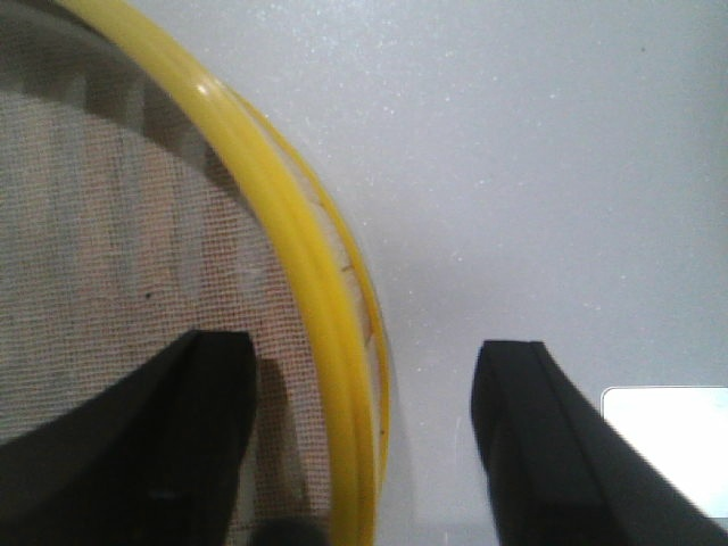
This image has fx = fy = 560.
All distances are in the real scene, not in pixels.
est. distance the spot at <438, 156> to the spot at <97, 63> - 9.3 centimeters
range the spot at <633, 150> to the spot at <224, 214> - 11.4 centimeters
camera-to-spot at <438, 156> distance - 16.2 centimeters
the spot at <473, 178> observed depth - 16.1 centimeters
